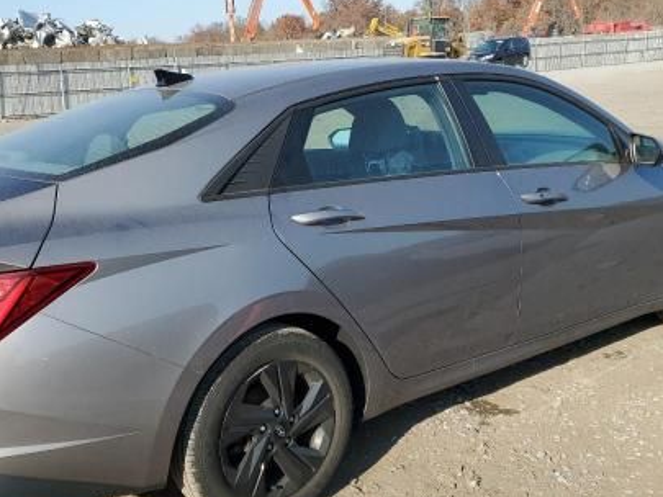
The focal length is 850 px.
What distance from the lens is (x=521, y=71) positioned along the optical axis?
415cm

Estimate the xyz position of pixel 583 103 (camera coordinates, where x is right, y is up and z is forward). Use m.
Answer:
(1.25, 0.72, 4.31)

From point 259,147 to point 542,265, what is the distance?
4.82 ft

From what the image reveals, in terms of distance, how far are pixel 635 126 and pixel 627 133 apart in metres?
12.4

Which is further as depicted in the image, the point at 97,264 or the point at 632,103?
the point at 632,103

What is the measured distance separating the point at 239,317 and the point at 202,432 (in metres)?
0.40

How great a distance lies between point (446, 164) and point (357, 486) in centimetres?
138

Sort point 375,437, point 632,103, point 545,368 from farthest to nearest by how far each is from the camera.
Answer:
point 632,103, point 545,368, point 375,437

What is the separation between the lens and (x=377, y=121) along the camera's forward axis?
11.6 feet

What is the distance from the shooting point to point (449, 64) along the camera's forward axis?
3867 millimetres

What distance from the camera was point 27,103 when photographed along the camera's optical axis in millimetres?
29274

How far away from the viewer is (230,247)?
2816 mm

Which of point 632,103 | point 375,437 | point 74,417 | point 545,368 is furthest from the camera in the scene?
point 632,103

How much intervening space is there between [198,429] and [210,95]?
133 cm

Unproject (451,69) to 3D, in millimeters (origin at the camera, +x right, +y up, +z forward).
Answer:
(527, 793, 3821)

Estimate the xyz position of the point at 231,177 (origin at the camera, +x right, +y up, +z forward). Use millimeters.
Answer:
(-351, 249, 2964)

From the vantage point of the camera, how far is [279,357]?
2924 mm

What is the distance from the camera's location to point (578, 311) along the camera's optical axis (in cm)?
407

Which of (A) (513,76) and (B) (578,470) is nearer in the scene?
(B) (578,470)

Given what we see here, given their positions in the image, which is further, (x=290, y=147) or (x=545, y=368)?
(x=545, y=368)

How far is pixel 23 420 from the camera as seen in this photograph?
2.43 m

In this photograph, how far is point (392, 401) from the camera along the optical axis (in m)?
3.40

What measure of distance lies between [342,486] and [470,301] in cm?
92
